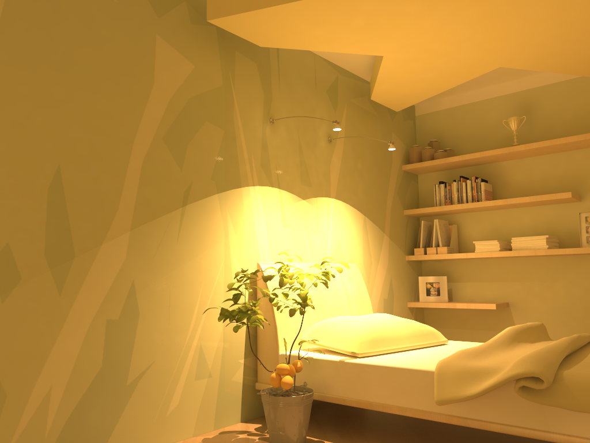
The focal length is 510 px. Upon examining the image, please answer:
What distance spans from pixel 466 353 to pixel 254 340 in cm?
123

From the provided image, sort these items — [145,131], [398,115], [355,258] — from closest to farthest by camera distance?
[145,131] < [355,258] < [398,115]

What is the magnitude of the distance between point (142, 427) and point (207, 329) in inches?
22.4

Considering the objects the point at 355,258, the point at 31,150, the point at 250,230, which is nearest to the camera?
the point at 31,150

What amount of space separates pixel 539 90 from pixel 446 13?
6.14 feet

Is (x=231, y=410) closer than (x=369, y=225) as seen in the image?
Yes

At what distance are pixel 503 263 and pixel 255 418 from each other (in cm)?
245

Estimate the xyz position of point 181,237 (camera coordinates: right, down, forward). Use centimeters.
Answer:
(-59, 9, 265)

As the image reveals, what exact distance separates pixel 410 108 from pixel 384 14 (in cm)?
218

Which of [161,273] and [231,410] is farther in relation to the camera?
[231,410]

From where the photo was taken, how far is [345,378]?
2.52 m

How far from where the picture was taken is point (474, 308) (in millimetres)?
4327

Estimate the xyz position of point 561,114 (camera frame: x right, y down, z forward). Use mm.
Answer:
(2085, -836, 3998)

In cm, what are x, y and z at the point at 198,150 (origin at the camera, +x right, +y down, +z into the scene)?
(-53, -38, 278)

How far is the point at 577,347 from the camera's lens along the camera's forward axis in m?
2.42

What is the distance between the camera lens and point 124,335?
2354mm

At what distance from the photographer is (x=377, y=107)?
4.29 metres

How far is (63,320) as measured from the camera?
7.04 feet

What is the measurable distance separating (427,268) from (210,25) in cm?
285

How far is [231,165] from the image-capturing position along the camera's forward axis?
2.96 meters

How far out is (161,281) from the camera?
99.7 inches

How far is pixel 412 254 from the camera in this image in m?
4.55
